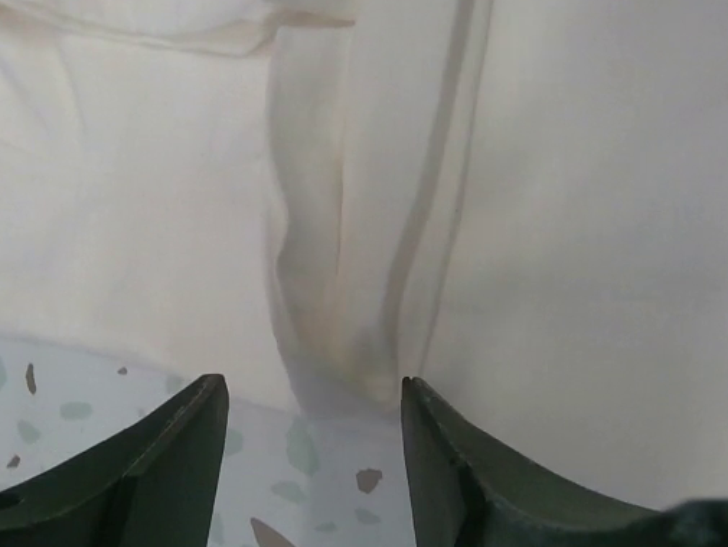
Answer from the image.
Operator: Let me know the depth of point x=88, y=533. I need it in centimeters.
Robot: 6.4
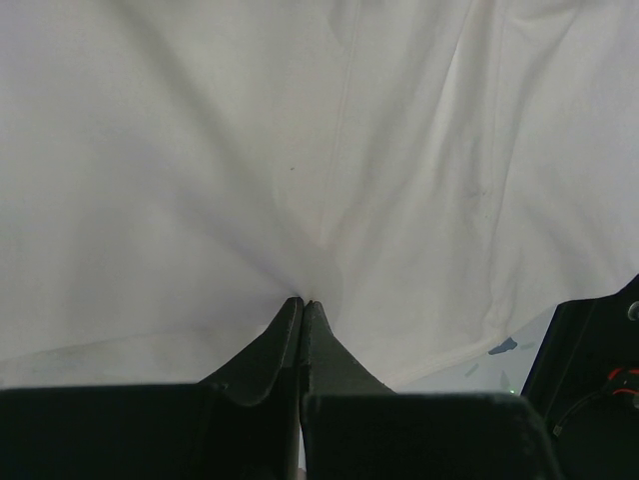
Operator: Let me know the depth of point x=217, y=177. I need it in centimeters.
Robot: 17.1
